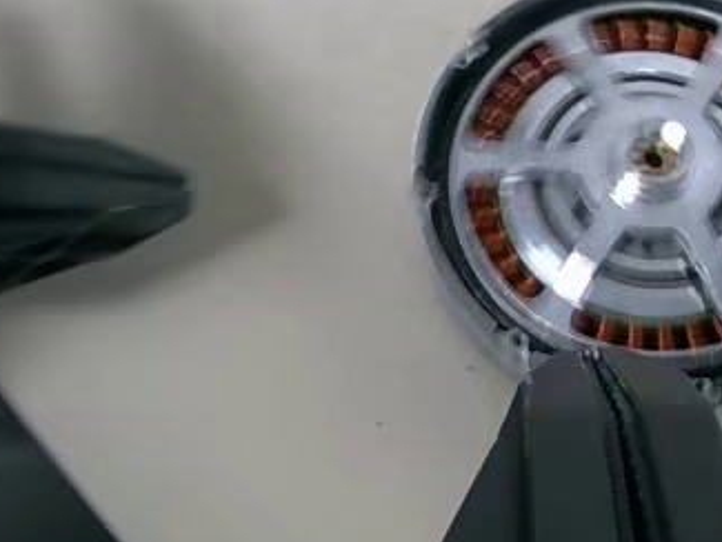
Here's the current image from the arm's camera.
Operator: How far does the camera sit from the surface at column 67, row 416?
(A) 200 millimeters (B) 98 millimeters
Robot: A
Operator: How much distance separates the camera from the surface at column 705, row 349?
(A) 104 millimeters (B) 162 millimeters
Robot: B
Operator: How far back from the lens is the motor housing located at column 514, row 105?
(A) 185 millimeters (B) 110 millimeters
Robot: A
